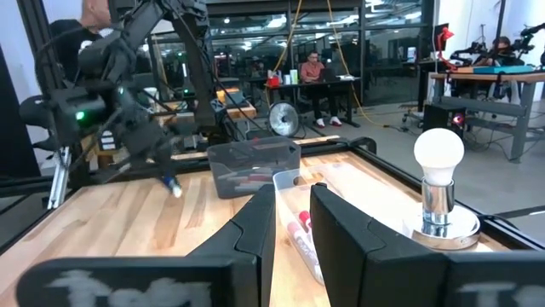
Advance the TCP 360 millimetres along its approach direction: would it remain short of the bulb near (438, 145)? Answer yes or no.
No.
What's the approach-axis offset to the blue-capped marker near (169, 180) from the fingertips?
The blue-capped marker near (169, 180) is 0.342 metres ahead.
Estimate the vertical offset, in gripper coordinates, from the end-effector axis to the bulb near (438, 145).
The up/down offset of the bulb near (438, 145) from the tool axis, in gripper coordinates, is 0.063 metres down.
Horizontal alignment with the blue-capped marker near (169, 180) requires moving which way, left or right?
Left, that's it.
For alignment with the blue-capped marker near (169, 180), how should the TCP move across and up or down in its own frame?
It's 0.192 metres to the left and 0.164 metres down.
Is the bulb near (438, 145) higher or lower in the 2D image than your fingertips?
In the 2D image, the bulb near (438, 145) appears higher than the fingertips.
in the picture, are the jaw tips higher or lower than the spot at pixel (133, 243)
The jaw tips are higher in the picture.
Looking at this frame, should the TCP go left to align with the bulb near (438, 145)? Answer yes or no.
No.
